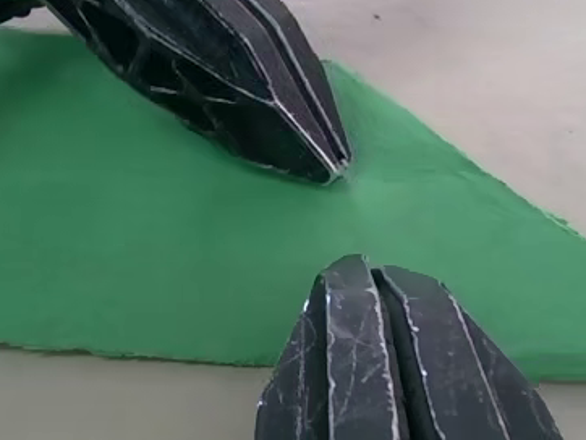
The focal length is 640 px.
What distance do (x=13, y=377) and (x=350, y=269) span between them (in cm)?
5.4

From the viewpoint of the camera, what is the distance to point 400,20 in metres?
0.166

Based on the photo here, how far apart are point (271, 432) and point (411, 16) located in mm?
132

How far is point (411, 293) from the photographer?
7.9 cm

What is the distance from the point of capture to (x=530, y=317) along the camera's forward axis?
0.100 m

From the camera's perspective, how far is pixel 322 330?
0.073 meters

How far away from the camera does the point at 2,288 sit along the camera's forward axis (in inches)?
4.34

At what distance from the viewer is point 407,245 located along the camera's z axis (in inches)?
4.39

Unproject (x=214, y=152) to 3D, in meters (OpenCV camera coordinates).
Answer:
(-0.016, -0.013, 0.128)

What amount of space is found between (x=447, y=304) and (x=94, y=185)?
75 mm

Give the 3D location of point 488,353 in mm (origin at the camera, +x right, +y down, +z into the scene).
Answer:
(22, 15, 70)

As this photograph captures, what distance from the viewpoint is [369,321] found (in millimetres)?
73

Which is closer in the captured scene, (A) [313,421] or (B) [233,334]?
(A) [313,421]

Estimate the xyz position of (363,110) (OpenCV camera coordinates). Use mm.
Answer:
(16, -24, 139)

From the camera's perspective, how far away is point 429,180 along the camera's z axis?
0.398ft

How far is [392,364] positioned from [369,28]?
11.5 cm

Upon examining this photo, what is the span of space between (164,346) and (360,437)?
0.156 feet

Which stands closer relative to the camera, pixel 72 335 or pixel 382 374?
pixel 382 374

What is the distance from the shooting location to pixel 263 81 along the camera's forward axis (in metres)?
0.113

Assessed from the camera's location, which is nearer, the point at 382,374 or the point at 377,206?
the point at 382,374

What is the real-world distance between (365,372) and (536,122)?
0.310ft
